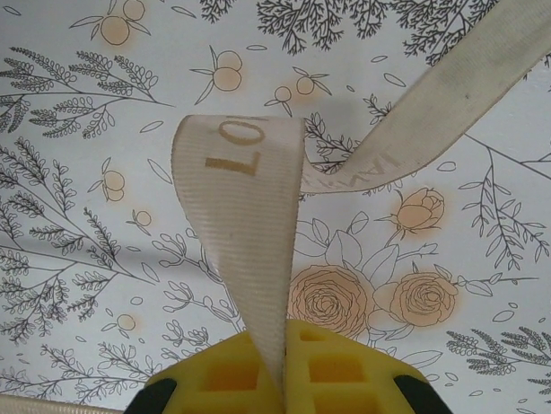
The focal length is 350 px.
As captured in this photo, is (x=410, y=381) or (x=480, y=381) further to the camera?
(x=480, y=381)

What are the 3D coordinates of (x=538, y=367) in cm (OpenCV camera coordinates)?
(11.6, 7.1, 15.1)

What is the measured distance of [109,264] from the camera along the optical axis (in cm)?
16.3

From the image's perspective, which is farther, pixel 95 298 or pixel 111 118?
pixel 95 298

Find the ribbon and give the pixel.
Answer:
[242,205]

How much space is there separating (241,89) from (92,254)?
102 millimetres

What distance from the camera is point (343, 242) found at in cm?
14.7

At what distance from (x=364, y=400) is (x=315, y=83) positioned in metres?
0.11

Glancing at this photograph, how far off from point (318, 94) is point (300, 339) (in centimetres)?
9.1

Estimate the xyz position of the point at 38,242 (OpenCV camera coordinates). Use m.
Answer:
(-0.112, 0.016, 0.165)

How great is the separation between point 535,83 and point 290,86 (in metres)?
0.09

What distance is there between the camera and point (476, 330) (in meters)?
0.15

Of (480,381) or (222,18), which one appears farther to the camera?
(480,381)

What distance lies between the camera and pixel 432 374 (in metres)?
0.16

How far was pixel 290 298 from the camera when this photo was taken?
0.16 metres

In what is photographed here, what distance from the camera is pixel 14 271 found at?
0.17m

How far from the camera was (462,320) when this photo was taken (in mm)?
150

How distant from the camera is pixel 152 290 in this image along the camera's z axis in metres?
0.16
